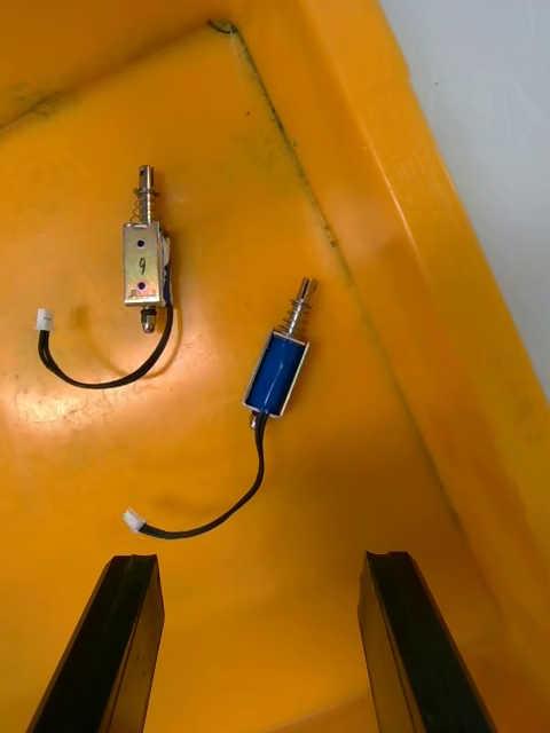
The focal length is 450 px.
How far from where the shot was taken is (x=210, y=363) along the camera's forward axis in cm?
17.8

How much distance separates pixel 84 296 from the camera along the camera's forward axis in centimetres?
17.8

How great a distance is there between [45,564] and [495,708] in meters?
0.18

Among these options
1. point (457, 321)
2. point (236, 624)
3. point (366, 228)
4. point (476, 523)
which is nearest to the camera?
point (457, 321)

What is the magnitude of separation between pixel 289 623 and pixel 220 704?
0.153ft

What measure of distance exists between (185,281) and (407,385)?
3.69 inches

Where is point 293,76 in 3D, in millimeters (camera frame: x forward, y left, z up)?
(135, -9, 85)

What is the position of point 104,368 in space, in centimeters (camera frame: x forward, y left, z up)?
(17.9, 6.4, -0.5)

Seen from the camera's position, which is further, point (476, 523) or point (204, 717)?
point (204, 717)

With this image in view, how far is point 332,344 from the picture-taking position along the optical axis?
17.6 cm

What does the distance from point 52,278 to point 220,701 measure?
0.19 metres

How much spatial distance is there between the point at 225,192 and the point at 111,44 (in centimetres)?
6.5

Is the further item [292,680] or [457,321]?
[292,680]

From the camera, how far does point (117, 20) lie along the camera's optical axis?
0.15 m

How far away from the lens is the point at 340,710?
183mm

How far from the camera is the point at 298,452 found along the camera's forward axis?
0.587ft

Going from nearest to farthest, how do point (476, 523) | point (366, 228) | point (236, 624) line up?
point (366, 228) < point (476, 523) < point (236, 624)

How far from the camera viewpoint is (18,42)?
0.475 ft

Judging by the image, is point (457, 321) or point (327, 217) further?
point (327, 217)

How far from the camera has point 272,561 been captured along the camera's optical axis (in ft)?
0.60

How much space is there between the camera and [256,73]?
0.17 metres

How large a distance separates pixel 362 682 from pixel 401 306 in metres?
0.16

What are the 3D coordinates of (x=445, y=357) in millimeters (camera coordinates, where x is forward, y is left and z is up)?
(118, -47, -1)
